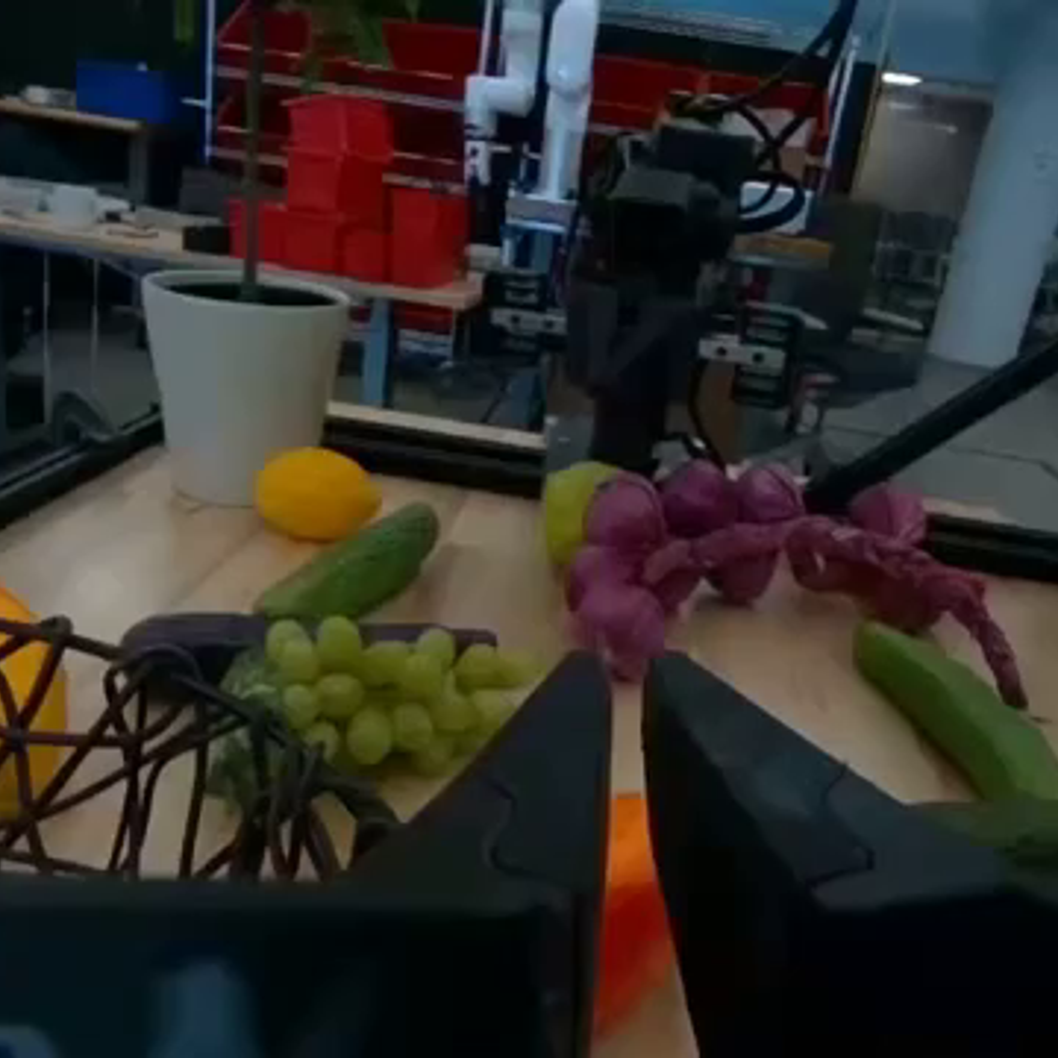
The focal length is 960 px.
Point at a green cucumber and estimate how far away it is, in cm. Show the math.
Location: (365, 568)
Endpoints: (336, 545), (373, 606)
Span in pixels = sqrt((373 - 336)^2 + (606 - 545)^2) = 71 px
Physical span: about 3.9 cm
Depth = focal length * physical span / span in pixels = 960 * 3.9 / 71 = 52.7 cm
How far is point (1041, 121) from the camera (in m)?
5.082
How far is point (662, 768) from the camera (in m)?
0.099
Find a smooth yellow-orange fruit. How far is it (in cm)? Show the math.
Location: (315, 489)
Endpoints: (257, 493), (377, 493)
Span in pixels = 377 - 257 = 120 px
Physical span: about 7.4 cm
Depth = focal length * physical span / span in pixels = 960 * 7.4 / 120 = 59.2 cm
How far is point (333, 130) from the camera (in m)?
2.097
